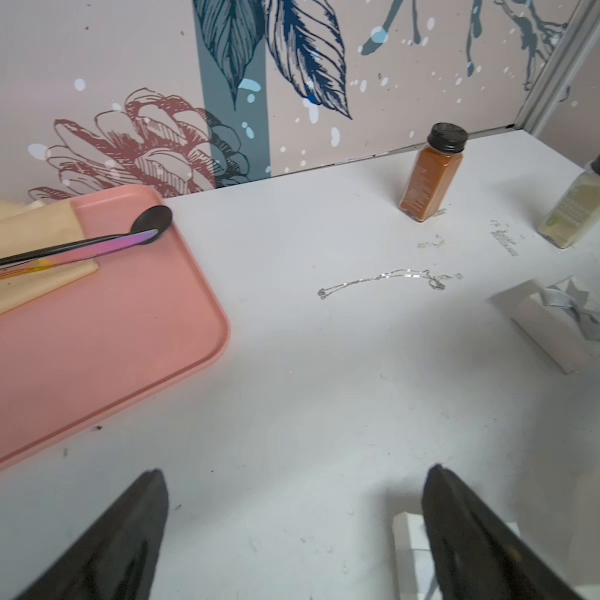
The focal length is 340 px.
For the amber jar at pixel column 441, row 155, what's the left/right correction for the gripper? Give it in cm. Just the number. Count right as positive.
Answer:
17.1
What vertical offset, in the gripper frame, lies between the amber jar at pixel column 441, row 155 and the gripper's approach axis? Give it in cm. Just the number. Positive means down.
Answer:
-4.5
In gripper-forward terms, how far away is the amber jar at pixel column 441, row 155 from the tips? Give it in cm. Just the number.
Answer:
35.4
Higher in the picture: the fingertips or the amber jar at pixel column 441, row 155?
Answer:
the amber jar at pixel column 441, row 155
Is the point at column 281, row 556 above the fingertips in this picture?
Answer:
no
